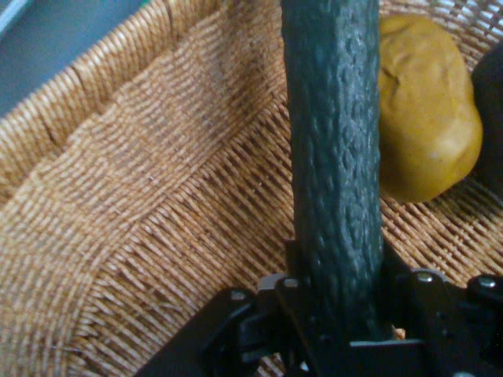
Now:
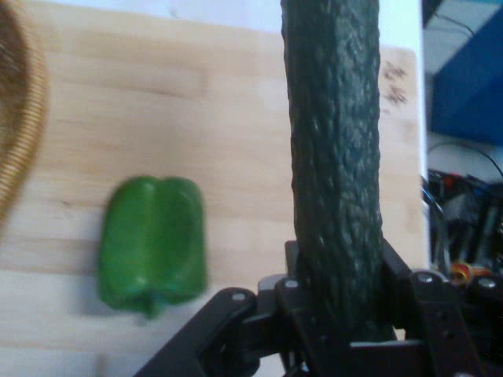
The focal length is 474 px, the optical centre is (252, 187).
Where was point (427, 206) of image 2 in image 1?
out of view
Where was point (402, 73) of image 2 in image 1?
out of view
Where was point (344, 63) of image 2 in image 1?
moved
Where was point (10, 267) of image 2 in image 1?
out of view
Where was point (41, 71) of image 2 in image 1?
out of view
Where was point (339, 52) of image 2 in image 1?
moved
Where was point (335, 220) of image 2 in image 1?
moved
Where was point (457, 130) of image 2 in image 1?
out of view
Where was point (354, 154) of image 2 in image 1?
moved
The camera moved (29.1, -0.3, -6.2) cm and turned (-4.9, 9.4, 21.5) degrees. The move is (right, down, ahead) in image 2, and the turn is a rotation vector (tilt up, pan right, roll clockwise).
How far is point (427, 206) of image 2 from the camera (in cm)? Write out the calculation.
In image 1: out of view, so can't triangulate
Depth ≈ 39.5 cm
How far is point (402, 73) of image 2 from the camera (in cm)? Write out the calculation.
In image 1: out of view, so can't triangulate
Depth ≈ 40.7 cm
